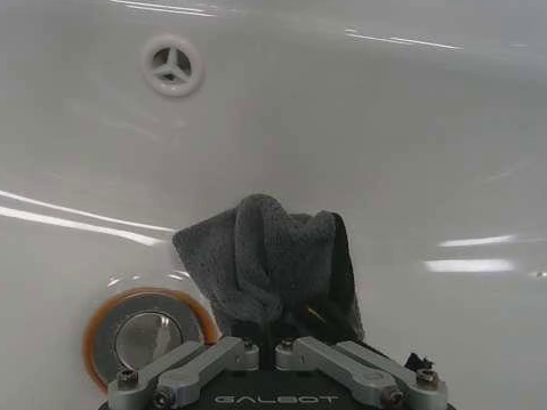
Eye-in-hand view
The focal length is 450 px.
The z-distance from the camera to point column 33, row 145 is 21.7 centimeters.
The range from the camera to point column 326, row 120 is 20.8 centimeters.
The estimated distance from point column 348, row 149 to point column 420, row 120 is 3.3 centimeters.
